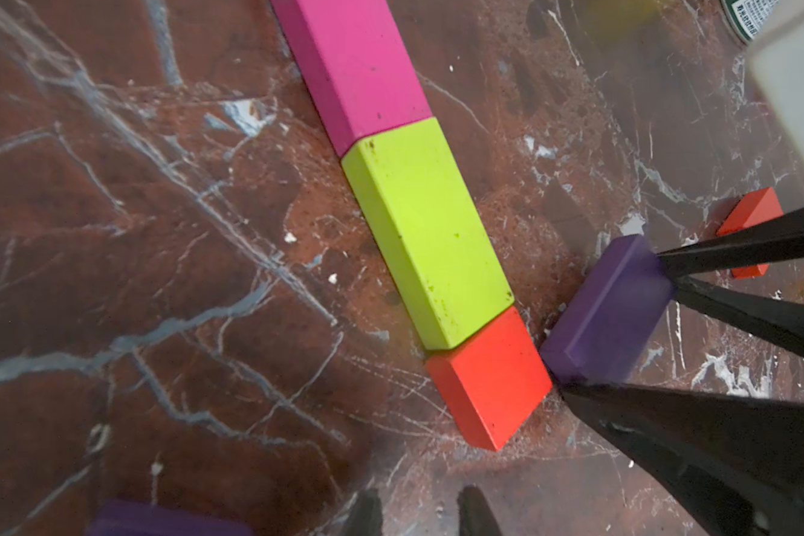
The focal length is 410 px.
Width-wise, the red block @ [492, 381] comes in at 3 cm.
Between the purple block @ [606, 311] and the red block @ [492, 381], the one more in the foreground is the red block.
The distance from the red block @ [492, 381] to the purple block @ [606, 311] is 6 cm.
